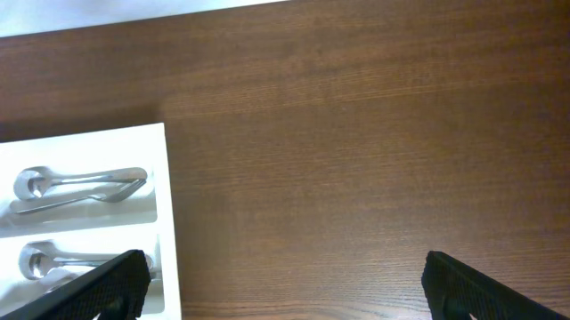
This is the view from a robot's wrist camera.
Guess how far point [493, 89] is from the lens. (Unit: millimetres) 368 millimetres.
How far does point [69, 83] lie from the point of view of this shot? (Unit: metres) 0.411 metres.
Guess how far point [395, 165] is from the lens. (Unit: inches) 14.5 inches.
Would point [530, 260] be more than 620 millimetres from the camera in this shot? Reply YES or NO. NO.
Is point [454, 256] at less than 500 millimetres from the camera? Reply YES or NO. YES.
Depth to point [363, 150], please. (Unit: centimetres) 37.2 centimetres.
